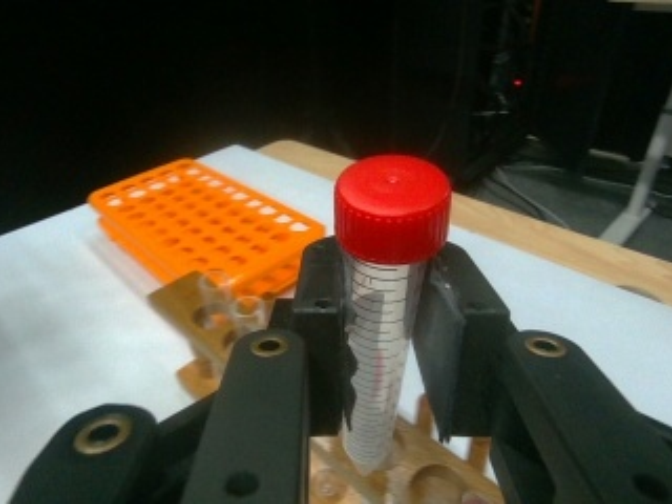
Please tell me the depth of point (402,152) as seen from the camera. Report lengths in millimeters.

Approx. 1652 millimeters

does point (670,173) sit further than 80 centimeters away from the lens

Yep

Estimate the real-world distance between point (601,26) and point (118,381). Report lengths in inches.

Approx. 65.4 inches

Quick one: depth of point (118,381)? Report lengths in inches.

Approx. 12.9 inches

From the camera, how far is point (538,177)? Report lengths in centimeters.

Approx. 187.4 centimeters

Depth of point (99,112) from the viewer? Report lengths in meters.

Approx. 1.021 meters

